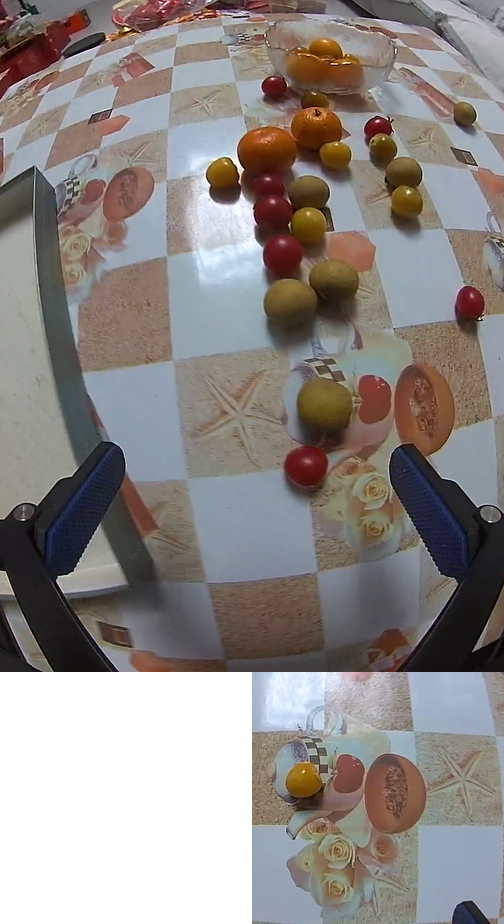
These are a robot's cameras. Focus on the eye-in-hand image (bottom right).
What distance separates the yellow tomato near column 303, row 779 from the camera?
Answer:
Around 15.6 centimeters.
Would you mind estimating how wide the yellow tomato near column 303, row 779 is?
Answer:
Around 2.2 centimeters.
